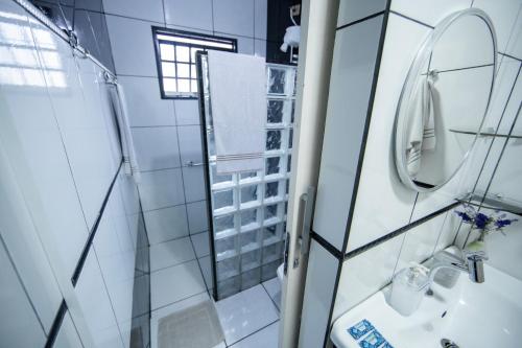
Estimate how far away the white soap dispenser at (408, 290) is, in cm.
70.0
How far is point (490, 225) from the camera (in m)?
0.862
